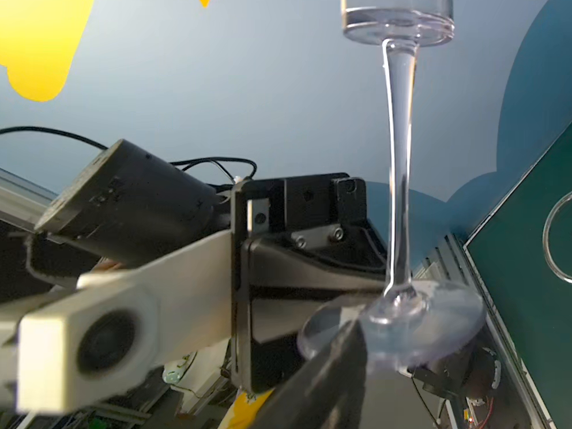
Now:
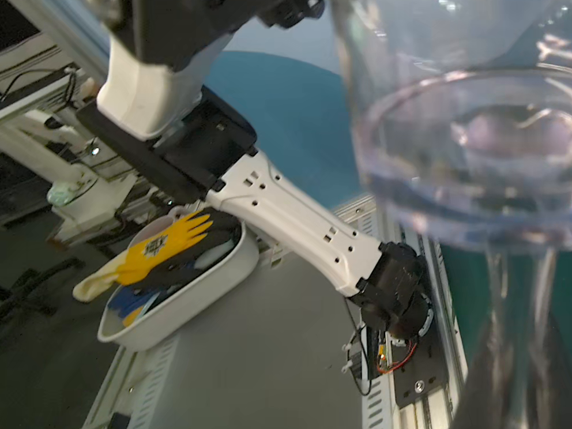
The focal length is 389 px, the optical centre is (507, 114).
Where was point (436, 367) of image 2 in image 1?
[516, 414]
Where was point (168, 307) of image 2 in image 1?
out of view
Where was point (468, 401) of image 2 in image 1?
on the gripper
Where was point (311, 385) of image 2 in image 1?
out of view
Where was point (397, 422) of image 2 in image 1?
out of view
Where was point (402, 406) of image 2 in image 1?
out of view
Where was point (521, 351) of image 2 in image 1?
on the gripper
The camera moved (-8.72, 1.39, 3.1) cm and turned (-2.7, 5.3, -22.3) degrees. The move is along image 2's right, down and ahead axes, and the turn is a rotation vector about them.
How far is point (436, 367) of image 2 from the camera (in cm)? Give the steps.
Match in image 1: (516, 414)
Lens distortion: small, but non-square pixels can throw off triangulation
Estimated depth: about 52.5 cm
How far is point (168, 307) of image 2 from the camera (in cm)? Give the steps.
Match in image 1: out of view, so can't triangulate
Estimated depth: about 67.5 cm
